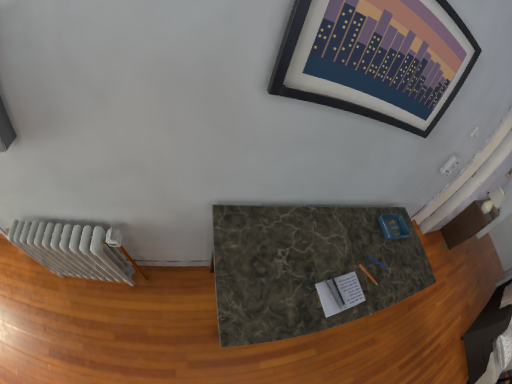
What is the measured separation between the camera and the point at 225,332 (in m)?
0.544

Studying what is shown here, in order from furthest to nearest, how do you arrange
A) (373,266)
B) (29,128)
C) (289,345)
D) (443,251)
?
(443,251)
(289,345)
(373,266)
(29,128)

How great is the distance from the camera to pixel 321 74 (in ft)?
1.486

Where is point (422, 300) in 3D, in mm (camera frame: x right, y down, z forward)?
(1758, 1145, 1532)

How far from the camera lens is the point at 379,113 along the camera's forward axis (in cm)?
55.6

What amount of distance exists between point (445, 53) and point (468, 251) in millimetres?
3849

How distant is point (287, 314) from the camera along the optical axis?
2.036 feet

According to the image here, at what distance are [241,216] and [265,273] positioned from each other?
24.3cm

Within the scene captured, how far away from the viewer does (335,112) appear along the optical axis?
1.865 ft

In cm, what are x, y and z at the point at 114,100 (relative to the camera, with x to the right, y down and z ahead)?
(-35.6, -23.0, 41.4)

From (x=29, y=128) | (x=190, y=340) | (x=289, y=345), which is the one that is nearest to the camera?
(x=29, y=128)

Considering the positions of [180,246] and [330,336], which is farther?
[330,336]

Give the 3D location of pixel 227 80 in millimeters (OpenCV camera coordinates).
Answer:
(-67, -263, 449)

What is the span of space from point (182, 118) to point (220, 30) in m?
0.247

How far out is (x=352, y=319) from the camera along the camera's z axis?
64.1cm

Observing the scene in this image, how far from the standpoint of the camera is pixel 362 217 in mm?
981

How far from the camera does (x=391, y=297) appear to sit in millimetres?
724

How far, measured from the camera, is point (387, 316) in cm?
138.7

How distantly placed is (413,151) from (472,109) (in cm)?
43.3

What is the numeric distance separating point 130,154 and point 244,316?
2.024 ft

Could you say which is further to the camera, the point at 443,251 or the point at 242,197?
the point at 443,251

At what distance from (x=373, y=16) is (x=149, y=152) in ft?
2.339

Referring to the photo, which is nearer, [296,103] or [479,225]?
[296,103]
